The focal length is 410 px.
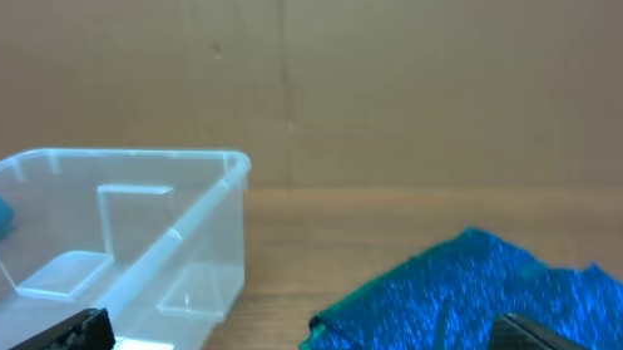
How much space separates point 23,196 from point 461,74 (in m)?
0.57

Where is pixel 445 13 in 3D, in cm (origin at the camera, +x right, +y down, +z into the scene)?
(18.1, -21.8, 55.6)

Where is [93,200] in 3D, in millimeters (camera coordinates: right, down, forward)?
(-249, 29, 454)

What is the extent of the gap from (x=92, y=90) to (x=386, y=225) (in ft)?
1.66

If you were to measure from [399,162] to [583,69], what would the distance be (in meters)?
0.28

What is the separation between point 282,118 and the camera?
62.9 cm

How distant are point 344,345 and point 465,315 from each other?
3.82 inches

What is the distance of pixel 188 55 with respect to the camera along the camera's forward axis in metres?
0.61

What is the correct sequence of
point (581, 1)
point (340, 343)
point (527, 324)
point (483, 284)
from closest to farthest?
1. point (527, 324)
2. point (340, 343)
3. point (483, 284)
4. point (581, 1)

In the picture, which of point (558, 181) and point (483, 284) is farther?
point (558, 181)

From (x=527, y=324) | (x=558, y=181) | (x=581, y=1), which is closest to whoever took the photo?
(x=527, y=324)

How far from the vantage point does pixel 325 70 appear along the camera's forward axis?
1.966 ft

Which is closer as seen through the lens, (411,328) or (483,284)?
(411,328)

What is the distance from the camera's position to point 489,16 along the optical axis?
1.813ft

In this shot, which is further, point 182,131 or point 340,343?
point 182,131

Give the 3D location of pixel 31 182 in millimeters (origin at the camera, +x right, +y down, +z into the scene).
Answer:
(-314, 8, 445)

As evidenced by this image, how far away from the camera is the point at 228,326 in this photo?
370mm

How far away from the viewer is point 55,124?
0.67 metres

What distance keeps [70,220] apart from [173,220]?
0.14 metres

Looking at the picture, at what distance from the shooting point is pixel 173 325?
0.959 ft

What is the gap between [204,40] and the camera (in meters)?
0.60

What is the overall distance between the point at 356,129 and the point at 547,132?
0.896 ft

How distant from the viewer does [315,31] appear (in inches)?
22.95
